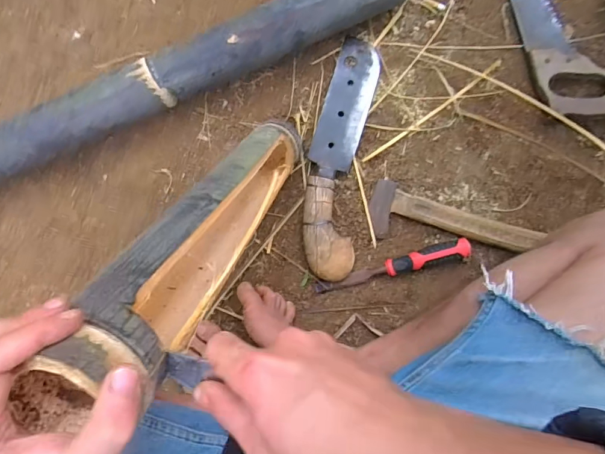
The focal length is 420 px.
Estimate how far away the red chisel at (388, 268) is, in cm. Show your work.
Opposite edges: (316, 284), (471, 246)
Physical size: about 24.2 cm
Size in pixels = sqrt((471 - 316)^2 + (284 - 246)^2) = 160 px
Distance = focal length * physical size / size in pixels = 420 * 24.2 / 160 = 63.5 cm
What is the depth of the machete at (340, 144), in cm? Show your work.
Opposite edges: (354, 37), (322, 279)
Physical size: about 37.6 cm
Size in pixels = sqrt((354 - 322)^2 + (279 - 37)^2) = 244 px
Distance = focal length * physical size / size in pixels = 420 * 37.6 / 244 = 64.7 cm
